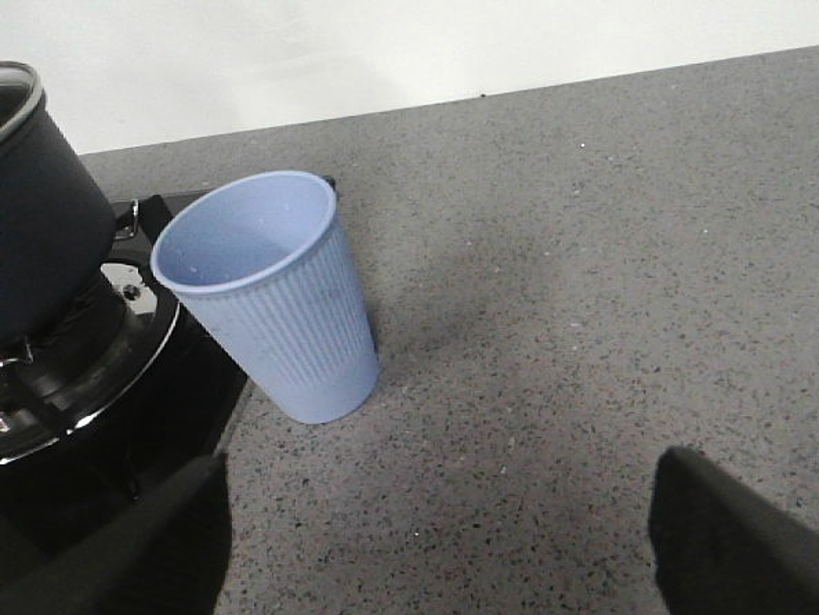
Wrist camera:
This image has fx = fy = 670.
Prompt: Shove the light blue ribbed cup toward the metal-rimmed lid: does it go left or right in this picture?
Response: left

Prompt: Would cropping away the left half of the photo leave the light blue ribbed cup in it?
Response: no

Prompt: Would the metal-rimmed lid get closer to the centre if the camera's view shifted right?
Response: no

